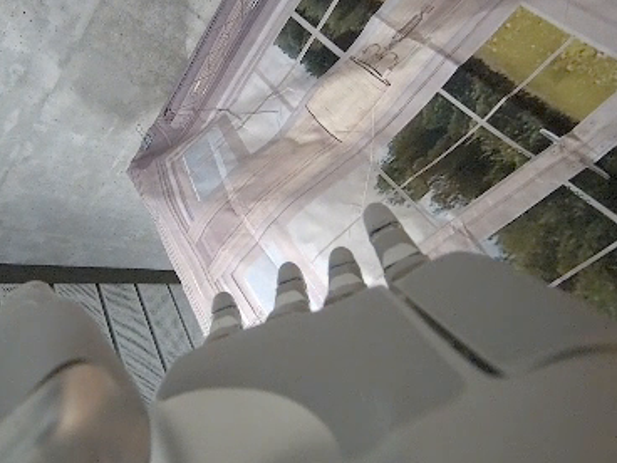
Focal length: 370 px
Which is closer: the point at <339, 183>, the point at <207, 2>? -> The point at <339, 183>
